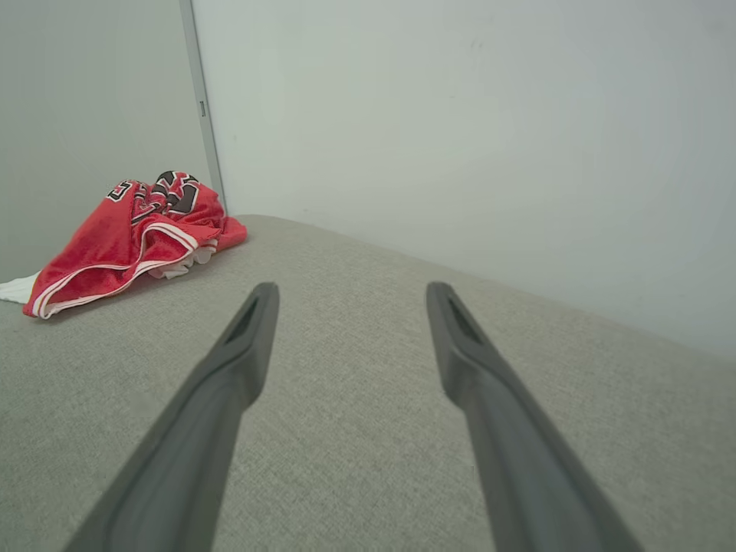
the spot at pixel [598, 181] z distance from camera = 19.2 inches
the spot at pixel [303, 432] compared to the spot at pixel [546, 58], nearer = The spot at pixel [303, 432]
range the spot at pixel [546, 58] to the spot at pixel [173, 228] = 19.6 inches
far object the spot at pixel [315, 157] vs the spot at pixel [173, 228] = The spot at pixel [315, 157]
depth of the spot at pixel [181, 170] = 37.1 inches
